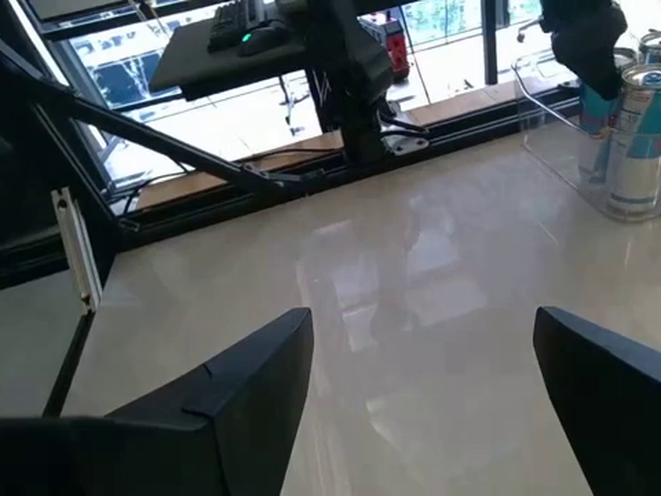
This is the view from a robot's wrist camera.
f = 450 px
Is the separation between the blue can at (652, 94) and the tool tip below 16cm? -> No
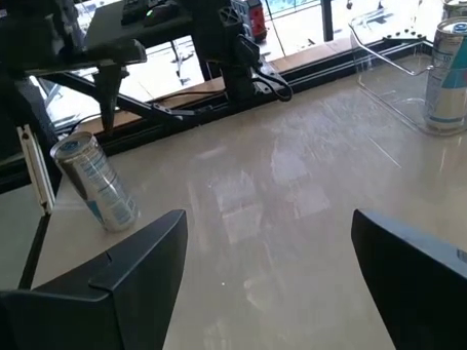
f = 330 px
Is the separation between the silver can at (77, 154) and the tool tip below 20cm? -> No
